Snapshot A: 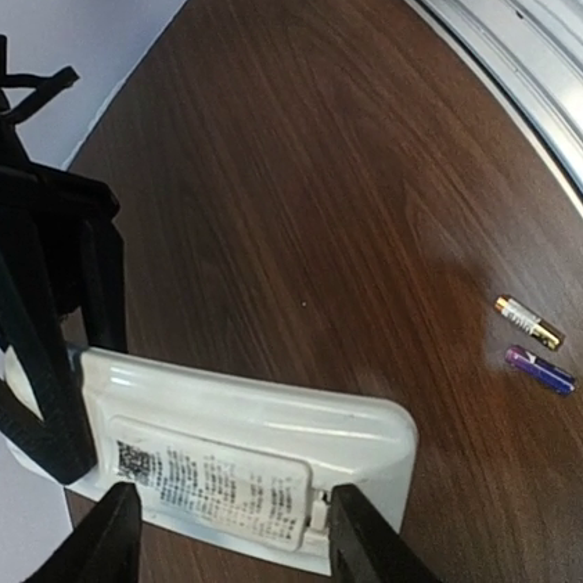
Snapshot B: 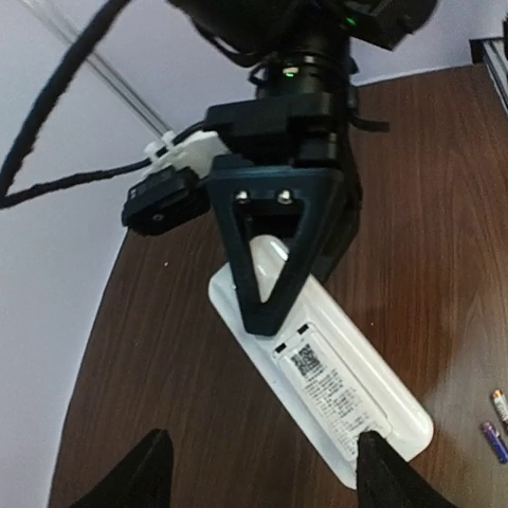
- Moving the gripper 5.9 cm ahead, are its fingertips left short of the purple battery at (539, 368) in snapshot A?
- Yes.
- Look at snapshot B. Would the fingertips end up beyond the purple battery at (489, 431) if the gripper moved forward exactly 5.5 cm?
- No.
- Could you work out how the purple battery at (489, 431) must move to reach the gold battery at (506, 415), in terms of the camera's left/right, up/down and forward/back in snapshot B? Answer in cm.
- Right by 1.5 cm, up by 1.4 cm and back by 0.2 cm.
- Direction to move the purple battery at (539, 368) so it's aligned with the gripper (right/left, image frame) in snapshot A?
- Left.
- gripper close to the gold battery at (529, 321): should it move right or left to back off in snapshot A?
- Left.
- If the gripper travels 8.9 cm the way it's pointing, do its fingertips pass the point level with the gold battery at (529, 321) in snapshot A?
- No.
